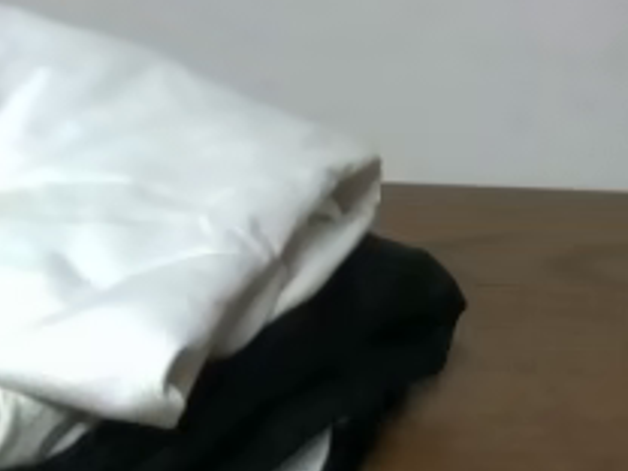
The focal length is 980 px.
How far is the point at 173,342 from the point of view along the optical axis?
24.2 centimetres

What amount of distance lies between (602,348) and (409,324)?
11.5cm

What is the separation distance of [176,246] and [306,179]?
66 mm

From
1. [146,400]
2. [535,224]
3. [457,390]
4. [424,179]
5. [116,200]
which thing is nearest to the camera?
[146,400]

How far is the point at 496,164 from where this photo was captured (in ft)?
1.993

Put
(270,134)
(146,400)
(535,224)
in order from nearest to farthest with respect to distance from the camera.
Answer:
(146,400) → (270,134) → (535,224)

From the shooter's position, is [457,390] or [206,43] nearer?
[457,390]

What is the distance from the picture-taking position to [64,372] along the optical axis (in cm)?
23.7

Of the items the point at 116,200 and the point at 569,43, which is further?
the point at 569,43

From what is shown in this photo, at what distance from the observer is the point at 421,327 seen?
15.32 inches

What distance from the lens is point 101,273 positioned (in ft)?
0.865

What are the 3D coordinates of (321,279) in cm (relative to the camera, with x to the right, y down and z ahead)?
(0.3, 1.5, 33.3)

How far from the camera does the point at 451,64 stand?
58.5cm

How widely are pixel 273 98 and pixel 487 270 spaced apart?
180mm

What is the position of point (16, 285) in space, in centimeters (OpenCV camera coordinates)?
(-7.1, 1.3, 25.5)

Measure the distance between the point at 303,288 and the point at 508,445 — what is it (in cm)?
12.0

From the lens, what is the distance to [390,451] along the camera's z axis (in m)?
0.382

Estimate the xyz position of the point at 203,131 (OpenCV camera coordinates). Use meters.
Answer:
(-0.034, -0.033, 0.336)

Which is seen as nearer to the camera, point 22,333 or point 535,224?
point 22,333

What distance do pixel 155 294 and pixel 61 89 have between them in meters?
0.106

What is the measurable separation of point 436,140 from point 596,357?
215 millimetres

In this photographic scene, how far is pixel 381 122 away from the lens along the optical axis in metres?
0.607

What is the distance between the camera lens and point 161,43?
0.608 meters
